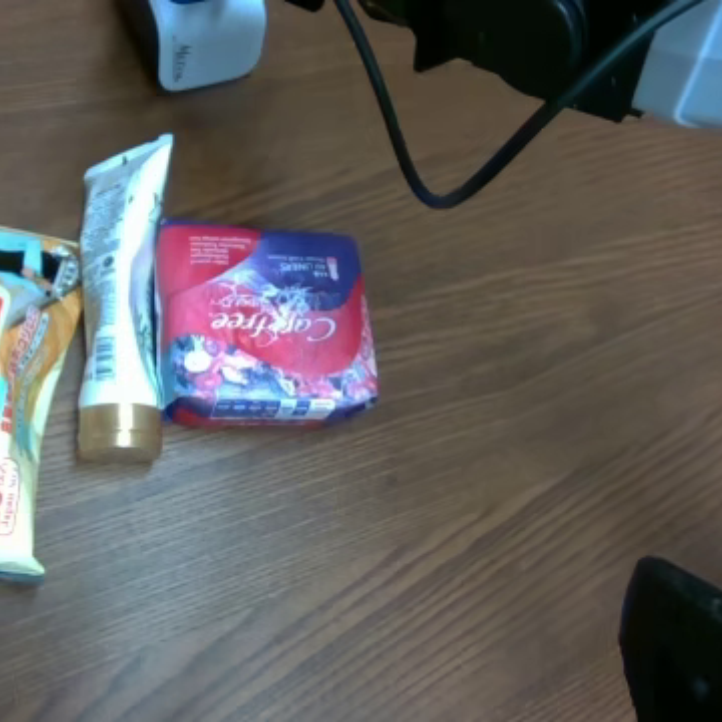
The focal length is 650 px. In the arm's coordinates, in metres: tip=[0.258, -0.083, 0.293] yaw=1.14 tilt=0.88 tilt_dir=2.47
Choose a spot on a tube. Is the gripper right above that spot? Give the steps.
Tube: pixel (119, 414)
Going straight down, the gripper lands at: (122, 620)
Error right in the image ≈ -0.014 m
Error up in the image ≈ 0.105 m
Image right, in the arm's axes = (cos(yaw), sin(yaw)) = (cos(1.14), sin(1.14)) = (0.418, 0.909)
Image up, in the arm's axes = (-sin(yaw), cos(yaw)) = (-0.909, 0.418)
Move = error right · image right + error up · image up = -0.014 · (0.418, 0.909) + 0.105 · (-0.909, 0.418) = (-0.101, 0.031) m
Target = tip + move = (0.258, -0.083) + (-0.101, 0.031) = (0.157, -0.052) m
Length of the move = √((-0.101)² + 0.031²) = 0.106 m
Lined up (within 0.02 m)? 0.106 ≥ 0.02, so no
